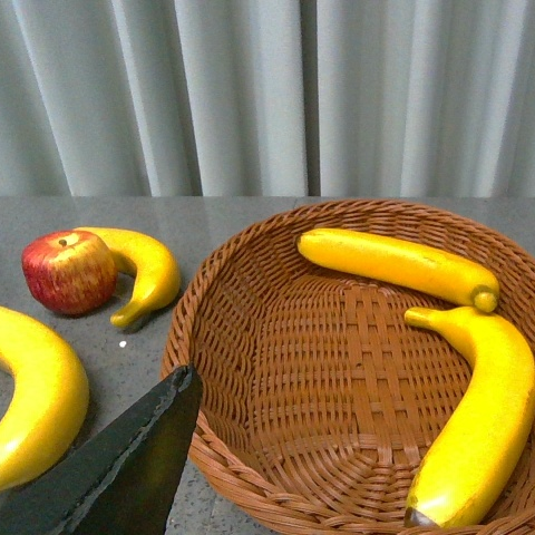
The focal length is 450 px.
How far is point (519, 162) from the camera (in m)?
0.657
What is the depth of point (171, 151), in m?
0.641
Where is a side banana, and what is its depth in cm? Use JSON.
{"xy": [482, 417], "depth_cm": 23.5}
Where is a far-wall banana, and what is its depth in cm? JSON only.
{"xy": [396, 265], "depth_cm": 38.1}
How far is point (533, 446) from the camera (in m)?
0.248
